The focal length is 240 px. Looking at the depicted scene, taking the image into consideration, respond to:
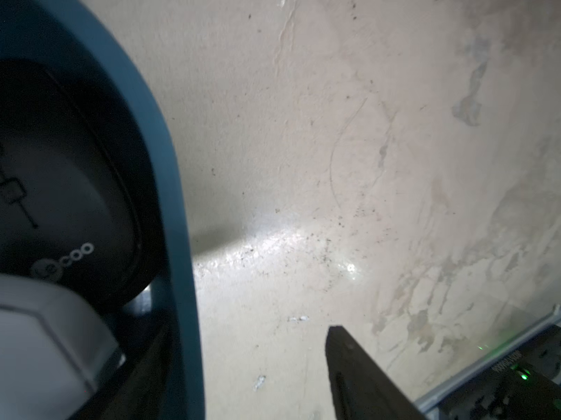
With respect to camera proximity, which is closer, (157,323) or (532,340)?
(157,323)

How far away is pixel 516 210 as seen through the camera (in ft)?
0.803

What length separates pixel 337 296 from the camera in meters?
0.175

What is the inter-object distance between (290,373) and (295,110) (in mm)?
166

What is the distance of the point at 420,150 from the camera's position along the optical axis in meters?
0.174

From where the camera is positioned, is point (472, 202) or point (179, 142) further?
point (472, 202)

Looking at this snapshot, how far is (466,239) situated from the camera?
223 mm

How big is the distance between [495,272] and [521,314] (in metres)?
0.089

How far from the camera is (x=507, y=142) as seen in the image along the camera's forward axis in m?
0.214

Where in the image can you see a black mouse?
(46, 174)

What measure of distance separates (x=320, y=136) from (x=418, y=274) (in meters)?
0.143

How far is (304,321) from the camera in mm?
167

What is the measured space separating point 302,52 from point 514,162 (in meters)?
0.216

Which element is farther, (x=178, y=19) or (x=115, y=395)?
(x=178, y=19)

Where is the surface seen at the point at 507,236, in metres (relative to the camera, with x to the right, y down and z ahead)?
(0.210, 0.023, 0.250)

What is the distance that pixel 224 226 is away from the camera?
0.409ft

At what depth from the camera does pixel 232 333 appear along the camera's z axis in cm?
14.4

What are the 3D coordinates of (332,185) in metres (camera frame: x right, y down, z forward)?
(0.031, -0.014, 0.149)
